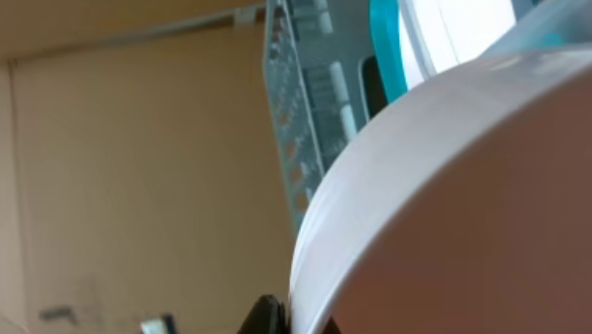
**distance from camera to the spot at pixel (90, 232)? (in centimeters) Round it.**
~110 cm

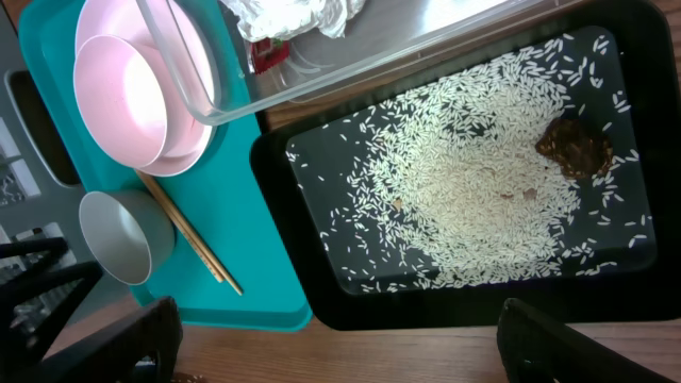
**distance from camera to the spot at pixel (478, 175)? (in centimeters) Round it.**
~25 cm

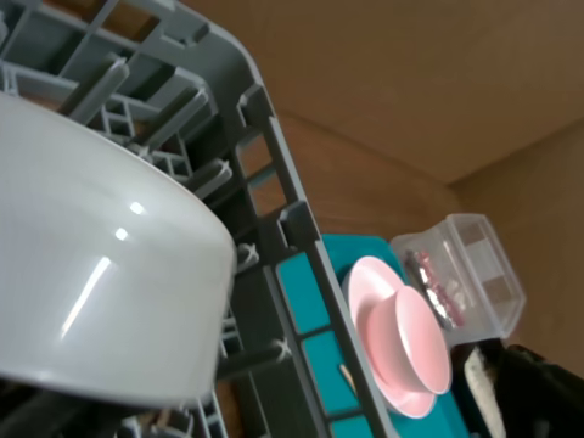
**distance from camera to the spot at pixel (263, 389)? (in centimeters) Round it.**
~27 cm

